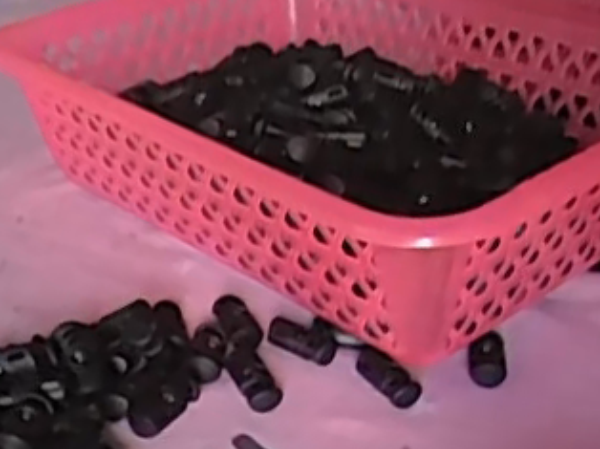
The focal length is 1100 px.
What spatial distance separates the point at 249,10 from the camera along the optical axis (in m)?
0.617

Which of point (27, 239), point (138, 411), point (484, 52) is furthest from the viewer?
point (484, 52)

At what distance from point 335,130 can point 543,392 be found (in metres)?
0.138

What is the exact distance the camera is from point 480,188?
1.471 feet

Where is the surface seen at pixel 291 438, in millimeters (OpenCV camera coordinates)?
(-3, 74, 377)

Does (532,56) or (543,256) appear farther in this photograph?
(532,56)

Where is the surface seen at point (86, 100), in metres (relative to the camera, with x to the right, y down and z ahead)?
(-0.086, -0.050, 0.445)

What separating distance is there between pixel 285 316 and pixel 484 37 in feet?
0.606

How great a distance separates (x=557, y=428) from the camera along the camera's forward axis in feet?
1.278

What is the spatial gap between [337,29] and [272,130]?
0.171 meters

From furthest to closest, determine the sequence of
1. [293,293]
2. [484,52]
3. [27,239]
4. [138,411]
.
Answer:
[484,52] > [27,239] > [293,293] > [138,411]

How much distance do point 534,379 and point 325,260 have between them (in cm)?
9.5

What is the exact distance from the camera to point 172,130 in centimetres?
41.9

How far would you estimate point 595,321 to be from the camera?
44.0 centimetres

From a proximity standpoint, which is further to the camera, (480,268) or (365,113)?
(365,113)

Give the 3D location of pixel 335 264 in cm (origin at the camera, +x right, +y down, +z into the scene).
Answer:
(1.3, 1.4, 38.9)

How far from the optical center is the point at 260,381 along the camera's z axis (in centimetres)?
39.2

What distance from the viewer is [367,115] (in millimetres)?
468

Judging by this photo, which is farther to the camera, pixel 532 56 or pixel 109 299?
pixel 532 56

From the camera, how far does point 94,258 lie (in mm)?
482

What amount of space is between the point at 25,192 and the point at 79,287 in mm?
91

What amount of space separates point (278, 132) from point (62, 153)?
128 mm

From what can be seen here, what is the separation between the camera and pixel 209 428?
0.378 meters
